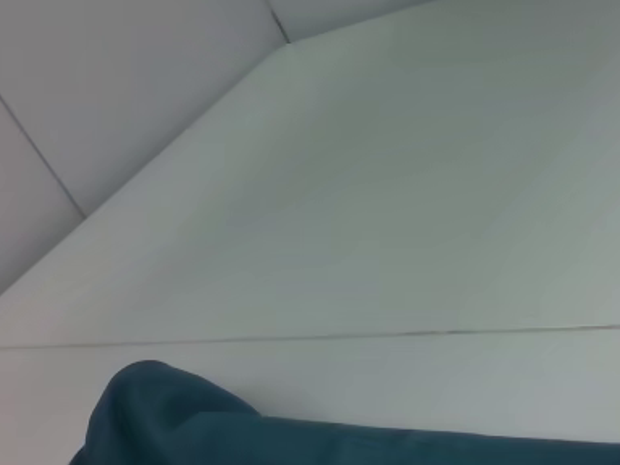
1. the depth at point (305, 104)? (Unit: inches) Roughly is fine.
40 in
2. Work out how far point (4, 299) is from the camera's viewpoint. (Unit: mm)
976 mm
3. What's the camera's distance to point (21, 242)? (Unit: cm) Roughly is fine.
104 cm
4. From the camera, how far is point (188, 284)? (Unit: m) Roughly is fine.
0.77 m
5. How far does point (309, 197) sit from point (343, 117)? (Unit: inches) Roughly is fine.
6 in
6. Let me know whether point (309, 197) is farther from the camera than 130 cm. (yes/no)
no
